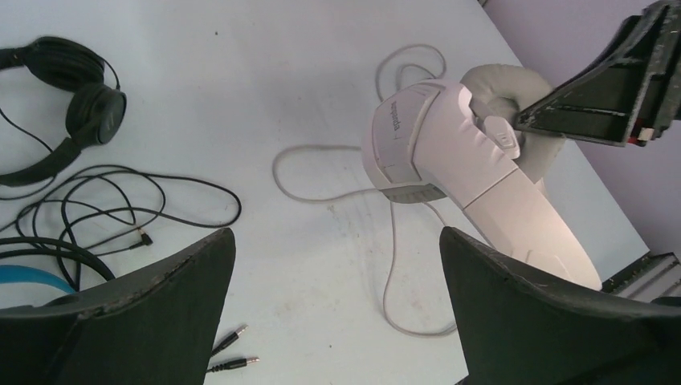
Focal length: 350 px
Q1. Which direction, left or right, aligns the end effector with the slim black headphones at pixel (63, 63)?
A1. Left

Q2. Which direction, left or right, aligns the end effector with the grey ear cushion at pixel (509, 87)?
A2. Right

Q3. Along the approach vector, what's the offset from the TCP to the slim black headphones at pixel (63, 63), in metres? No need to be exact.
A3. 0.27 m

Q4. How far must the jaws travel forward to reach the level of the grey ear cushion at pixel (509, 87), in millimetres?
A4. 167 mm

